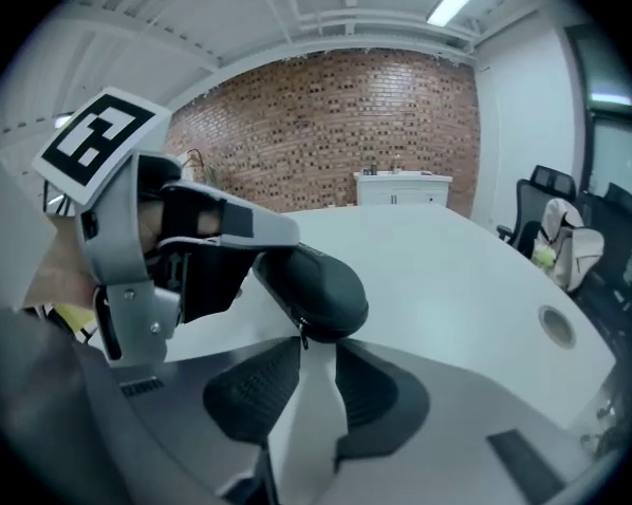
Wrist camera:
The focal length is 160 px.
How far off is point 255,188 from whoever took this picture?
2.10 metres
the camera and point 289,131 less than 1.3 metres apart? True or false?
false
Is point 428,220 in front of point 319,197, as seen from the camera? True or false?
true
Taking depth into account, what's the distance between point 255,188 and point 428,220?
2.24 metres
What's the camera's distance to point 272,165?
1.92 metres
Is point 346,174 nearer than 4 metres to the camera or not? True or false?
true
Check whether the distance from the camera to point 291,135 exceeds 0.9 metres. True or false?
true
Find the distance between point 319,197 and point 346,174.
0.44 metres
